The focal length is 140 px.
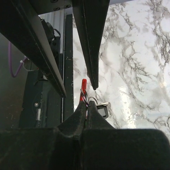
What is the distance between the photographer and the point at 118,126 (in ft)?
1.136

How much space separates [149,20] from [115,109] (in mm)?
378

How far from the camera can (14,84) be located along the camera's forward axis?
488mm

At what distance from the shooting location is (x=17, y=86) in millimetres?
479

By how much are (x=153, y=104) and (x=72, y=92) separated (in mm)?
231

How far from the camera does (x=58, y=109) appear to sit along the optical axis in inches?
16.10

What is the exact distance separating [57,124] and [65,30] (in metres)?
0.390

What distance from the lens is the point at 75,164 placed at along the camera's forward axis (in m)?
0.066

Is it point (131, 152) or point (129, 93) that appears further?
point (129, 93)

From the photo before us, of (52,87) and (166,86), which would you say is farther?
(52,87)

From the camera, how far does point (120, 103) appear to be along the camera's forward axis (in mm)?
375

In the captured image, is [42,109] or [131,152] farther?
[42,109]

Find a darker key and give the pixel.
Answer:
[102, 110]

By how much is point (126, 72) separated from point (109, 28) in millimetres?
214

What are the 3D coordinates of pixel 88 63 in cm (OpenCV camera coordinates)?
(0.3, -1.8, 11.4)

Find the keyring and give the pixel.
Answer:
[92,100]

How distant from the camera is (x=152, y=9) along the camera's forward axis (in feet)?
1.777

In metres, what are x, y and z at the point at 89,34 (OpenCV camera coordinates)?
(0.003, -0.034, 0.093)

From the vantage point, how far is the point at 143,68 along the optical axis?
1.362 ft
